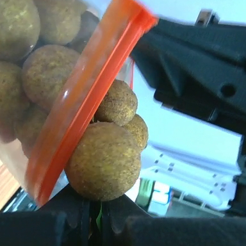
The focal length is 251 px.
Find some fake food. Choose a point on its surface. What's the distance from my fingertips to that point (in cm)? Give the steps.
Where the fingertips would meet: at (94, 167), depth ≈ 14.9 cm
Fake food: at (102, 160), depth ≈ 8.3 cm
Ahead = object depth − fingertip depth = 8.3 − 14.9 = -6.6 cm
Right of the fingertips ≈ 0.3 cm
Down from the fingertips ≈ -1.0 cm
Distance = √(ahead² + right² + down²) = √((-6.6)² + 0.3² + (-1.0)²) = 6.7 cm
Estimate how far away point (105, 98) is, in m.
0.108
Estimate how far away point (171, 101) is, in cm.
19.4
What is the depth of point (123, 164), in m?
0.083
